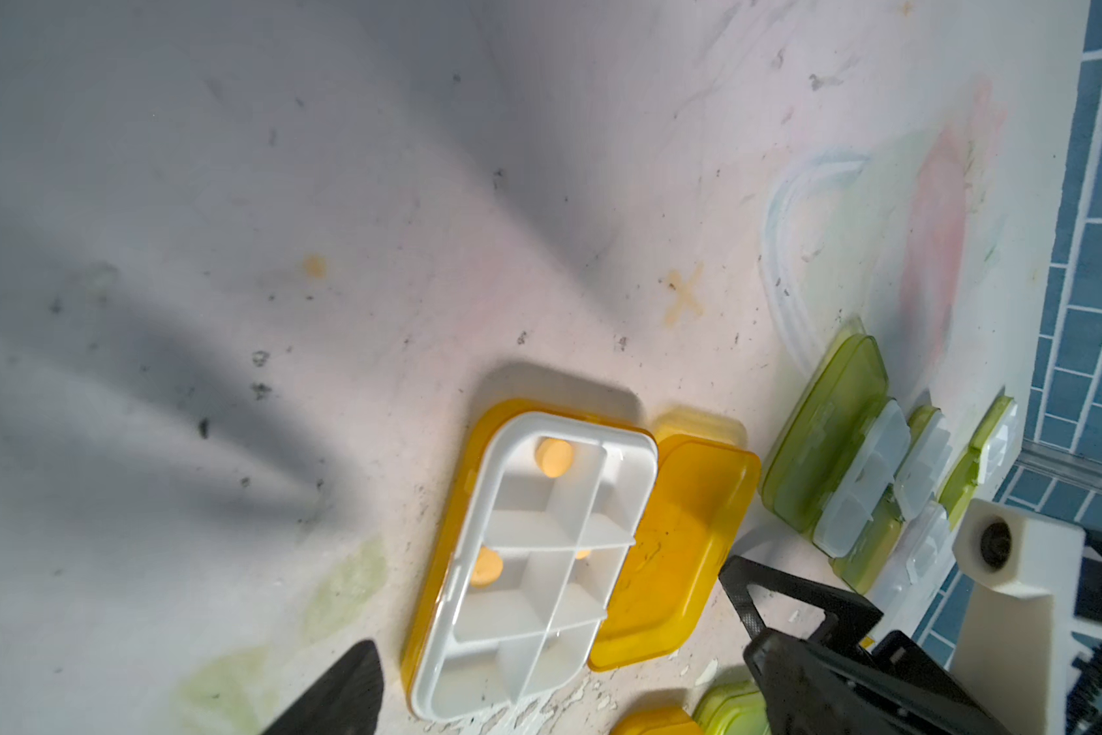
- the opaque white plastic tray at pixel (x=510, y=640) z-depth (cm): 15.1
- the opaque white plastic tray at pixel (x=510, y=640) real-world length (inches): 4.0
